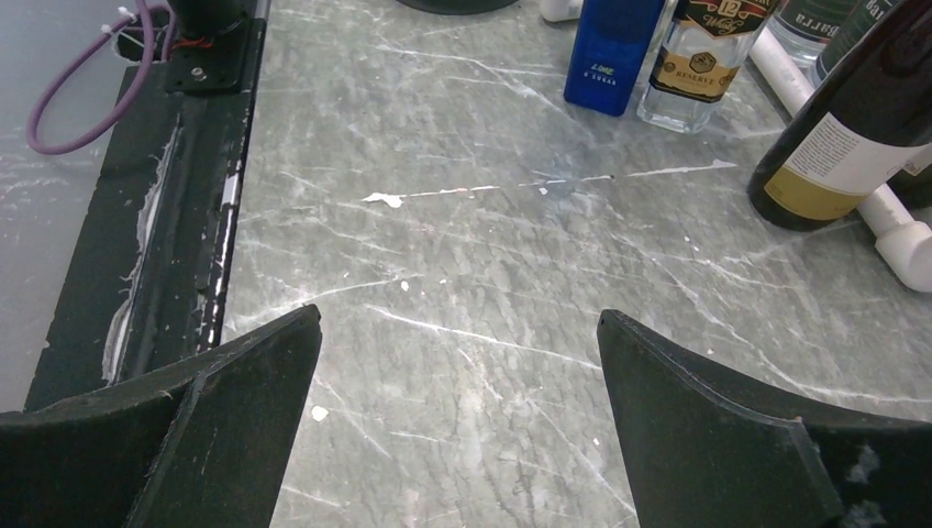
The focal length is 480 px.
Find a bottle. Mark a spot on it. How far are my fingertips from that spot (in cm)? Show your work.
Where the fingertips would meet: at (456, 321), depth: about 14.9 cm
Bottle: at (858, 129), depth: about 29.7 cm
Forward = object depth - fingertip depth = 29.7 - 14.9 = 14.8 cm
Right of the fingertips: about 24.8 cm
Down from the fingertips: about -10.2 cm
Distance = sqrt(forward^2 + right^2 + down^2) = sqrt(14.8^2 + 24.8^2 + (-10.2)^2) = 30.6 cm
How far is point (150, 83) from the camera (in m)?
0.461
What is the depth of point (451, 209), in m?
0.396
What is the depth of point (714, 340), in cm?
34.1
